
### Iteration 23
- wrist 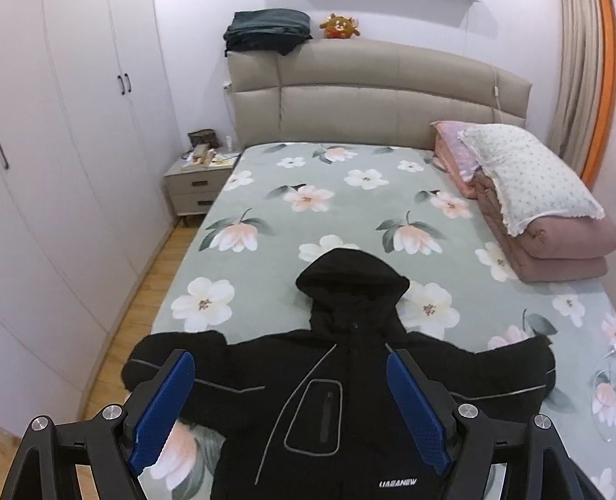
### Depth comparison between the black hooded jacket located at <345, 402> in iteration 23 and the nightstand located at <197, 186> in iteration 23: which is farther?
The nightstand is more distant.


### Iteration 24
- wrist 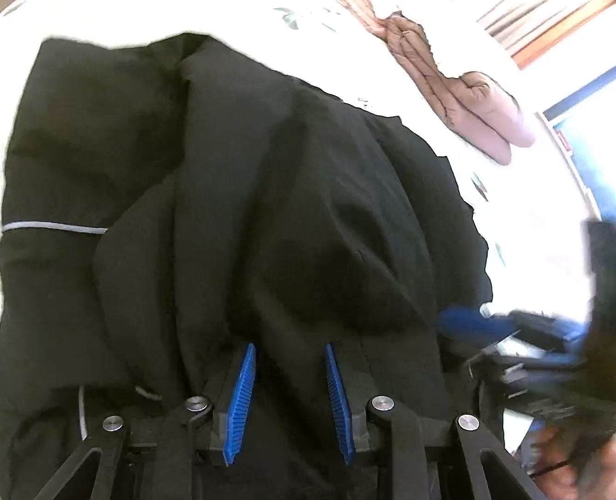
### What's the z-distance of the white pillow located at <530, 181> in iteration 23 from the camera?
About 79 cm from the camera.

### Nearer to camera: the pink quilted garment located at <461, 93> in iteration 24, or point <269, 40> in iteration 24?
Point <269, 40> in iteration 24 is closer to the camera.


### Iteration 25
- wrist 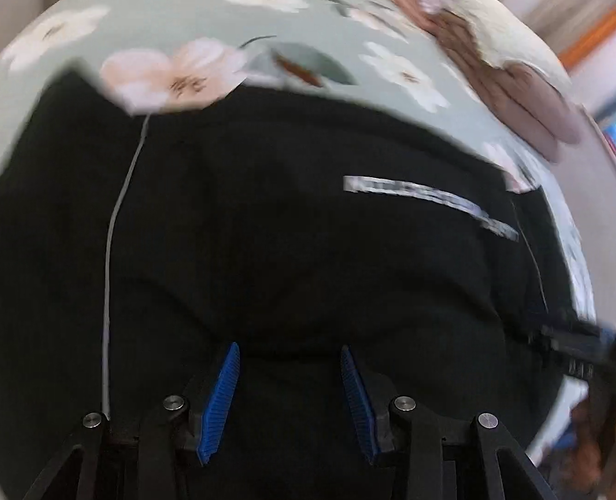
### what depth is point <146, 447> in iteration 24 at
5 cm from the camera.

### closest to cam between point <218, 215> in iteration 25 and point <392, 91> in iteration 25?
That's point <218, 215> in iteration 25.

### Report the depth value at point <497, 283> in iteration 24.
I'd say 49 cm.

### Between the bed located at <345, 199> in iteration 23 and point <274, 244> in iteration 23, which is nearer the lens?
Point <274, 244> in iteration 23 is closer.

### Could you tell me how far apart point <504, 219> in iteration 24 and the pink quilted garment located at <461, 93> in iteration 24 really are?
The distance is about 39 cm.

